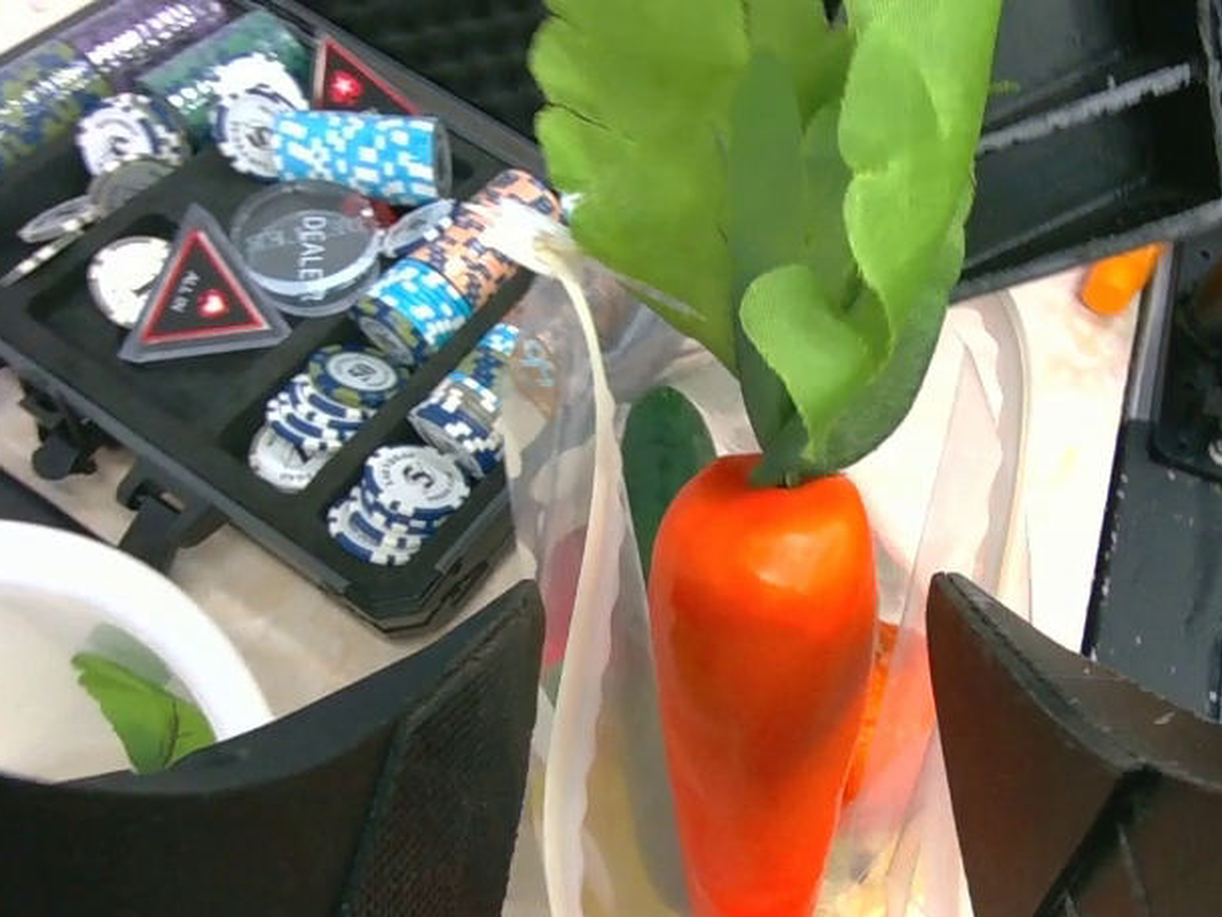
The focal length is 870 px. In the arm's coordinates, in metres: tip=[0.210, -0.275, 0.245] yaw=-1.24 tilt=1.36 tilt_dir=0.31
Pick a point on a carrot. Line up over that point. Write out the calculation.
Carrot: at (760, 562)
Going straight down, the gripper lands at: (741, 595)
Error right in the image ≈ -0.001 m
Error up in the image ≈ -0.006 m (as if seen from straight overhead; perspective puts the point's pixel above the landing spot)
Image right, in the arm's axes = (cos(yaw), sin(yaw)) = (cos(-1.24), sin(-1.24)) = (0.325, -0.946)
Image up, in the arm's axes = (-sin(yaw), cos(yaw)) = (0.946, 0.325)
Move = error right × image right + error up × image up = -0.001 × (0.325, -0.946) + (-0.006) × (0.946, 0.325) = (-0.006, -0.001) m
Target = tip + move = (0.210, -0.275) + (-0.006, -0.001) = (0.204, -0.276) m
Length of the move = √((-0.006)² + (-0.001)²) = 0.006 m
Lined up before moving (within 0.02 m)? 0.006 < 0.02, so yes
